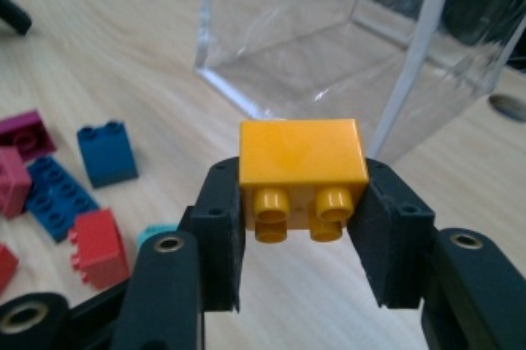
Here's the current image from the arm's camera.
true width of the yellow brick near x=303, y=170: 3.2cm.
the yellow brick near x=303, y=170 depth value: 8.7cm.
